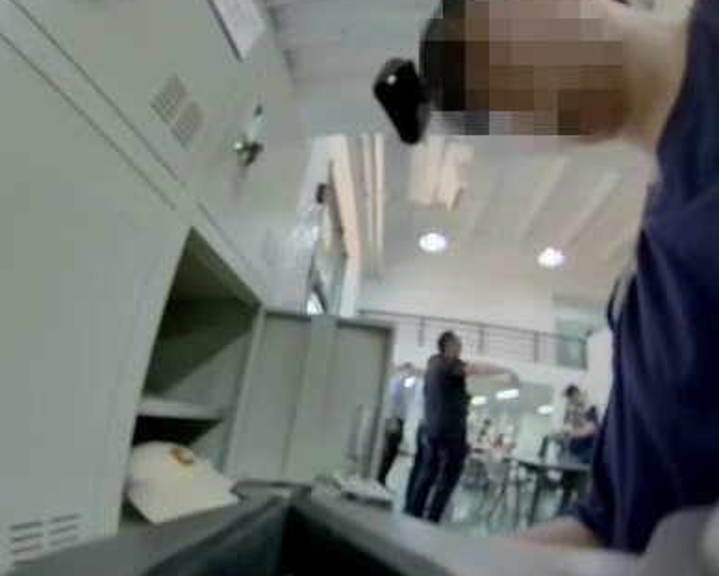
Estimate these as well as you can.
In camera coordinates, the cap at <176, 475> has a depth of twenty-five centimetres.
From the viewpoint of this photo, point <504, 410> is five hundred twenty-six centimetres away.
Between point <530, 215> and point <82, 256>, the more distant from the lens is point <530, 215>.
The real-world distance between the cap at <176, 475> and point <530, 256> is approximately seven hundred twenty-one centimetres.
Point <530, 256> lies at roughly six hundred sixteen centimetres from the camera.
In this image, the depth of point <532, 386> is roughly five hundred forty centimetres.
